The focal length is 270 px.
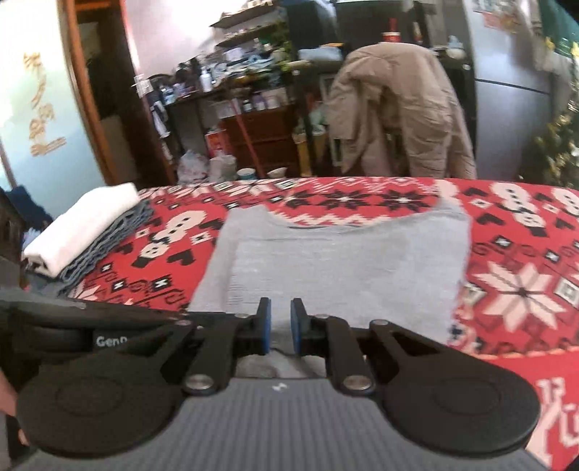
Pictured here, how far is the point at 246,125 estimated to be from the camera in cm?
170.1

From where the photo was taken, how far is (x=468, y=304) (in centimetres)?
17.4

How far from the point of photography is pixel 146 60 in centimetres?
195.3

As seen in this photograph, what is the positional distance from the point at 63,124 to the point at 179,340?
191.9cm

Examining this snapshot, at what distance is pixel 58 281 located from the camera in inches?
11.35

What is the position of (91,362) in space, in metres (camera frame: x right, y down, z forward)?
(-0.050, 0.033, 0.053)

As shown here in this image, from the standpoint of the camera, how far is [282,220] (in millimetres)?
333

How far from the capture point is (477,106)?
0.96 meters

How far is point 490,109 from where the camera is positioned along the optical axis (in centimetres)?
93.3

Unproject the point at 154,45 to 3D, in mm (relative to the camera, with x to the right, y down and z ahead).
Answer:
(-1163, -1808, 1846)

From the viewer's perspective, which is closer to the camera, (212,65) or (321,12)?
(321,12)

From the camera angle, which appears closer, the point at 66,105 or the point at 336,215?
the point at 336,215

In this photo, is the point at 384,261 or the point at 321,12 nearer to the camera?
the point at 384,261

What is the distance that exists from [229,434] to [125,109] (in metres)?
3.07

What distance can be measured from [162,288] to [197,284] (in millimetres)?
45

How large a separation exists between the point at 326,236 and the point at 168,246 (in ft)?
0.72

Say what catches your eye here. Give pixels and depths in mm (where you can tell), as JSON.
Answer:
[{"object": "white folded towel", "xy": [83, 225], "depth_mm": 334}, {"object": "red cloth", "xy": [524, 290]}, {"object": "garment", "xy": [344, 261], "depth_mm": 227}]

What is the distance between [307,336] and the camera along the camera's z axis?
3.40 inches
